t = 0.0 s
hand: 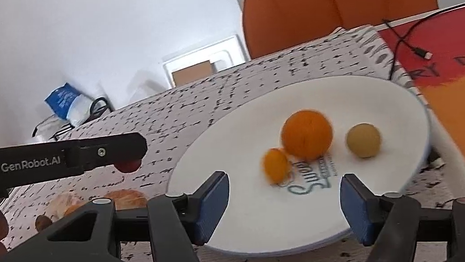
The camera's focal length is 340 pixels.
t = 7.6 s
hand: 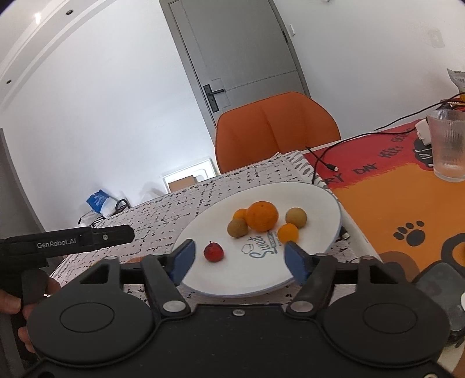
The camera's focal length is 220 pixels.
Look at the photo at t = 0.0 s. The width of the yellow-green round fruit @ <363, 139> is 3 cm.
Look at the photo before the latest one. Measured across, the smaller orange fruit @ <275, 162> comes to 2 cm.
